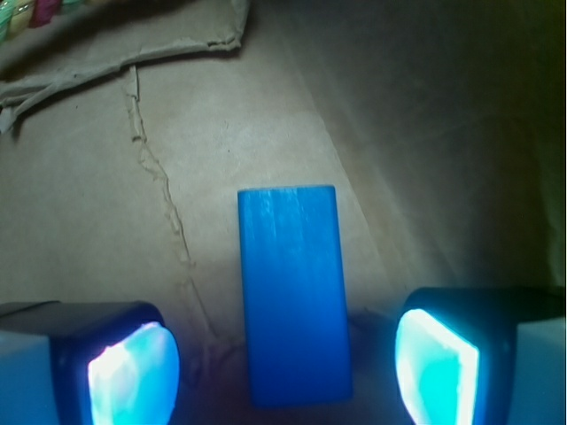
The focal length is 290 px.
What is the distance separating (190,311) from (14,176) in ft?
0.269

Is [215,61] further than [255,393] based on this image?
Yes

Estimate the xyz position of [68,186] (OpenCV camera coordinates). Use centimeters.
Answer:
(-7.2, -1.1, 10.1)

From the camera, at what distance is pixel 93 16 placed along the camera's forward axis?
104mm

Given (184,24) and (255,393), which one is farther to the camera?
(184,24)

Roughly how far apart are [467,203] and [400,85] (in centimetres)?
4.5

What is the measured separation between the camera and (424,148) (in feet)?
0.318

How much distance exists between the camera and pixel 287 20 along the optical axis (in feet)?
0.354

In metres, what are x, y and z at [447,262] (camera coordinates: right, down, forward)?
(0.062, 0.016, 0.099)

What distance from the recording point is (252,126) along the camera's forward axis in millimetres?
105

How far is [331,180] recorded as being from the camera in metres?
0.105

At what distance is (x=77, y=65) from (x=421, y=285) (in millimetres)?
148

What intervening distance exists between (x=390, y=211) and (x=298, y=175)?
0.036 meters

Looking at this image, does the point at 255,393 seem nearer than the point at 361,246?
Yes

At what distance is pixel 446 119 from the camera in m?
0.090

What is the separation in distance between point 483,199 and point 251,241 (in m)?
0.074

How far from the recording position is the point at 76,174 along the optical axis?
101mm

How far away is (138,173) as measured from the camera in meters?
0.102

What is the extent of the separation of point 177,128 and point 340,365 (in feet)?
0.309

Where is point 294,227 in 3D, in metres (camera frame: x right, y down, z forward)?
(0.007, 0.003, 0.087)

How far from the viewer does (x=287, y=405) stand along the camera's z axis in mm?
82
